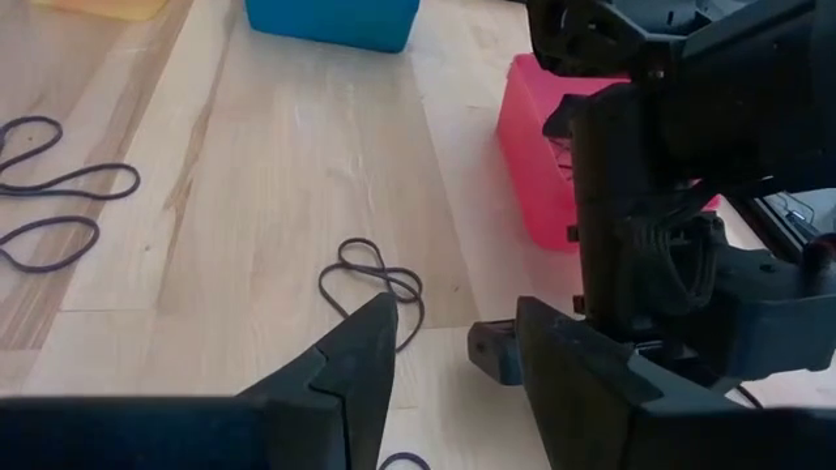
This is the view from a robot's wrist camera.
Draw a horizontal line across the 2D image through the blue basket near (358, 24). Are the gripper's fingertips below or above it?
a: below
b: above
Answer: a
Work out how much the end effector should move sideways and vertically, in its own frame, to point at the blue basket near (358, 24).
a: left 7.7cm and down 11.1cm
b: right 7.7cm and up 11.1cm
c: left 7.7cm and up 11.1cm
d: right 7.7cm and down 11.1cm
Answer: c
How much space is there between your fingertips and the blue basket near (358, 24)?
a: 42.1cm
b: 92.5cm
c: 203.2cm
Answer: a
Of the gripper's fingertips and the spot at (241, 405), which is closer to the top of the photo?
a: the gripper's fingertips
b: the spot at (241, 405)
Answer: a
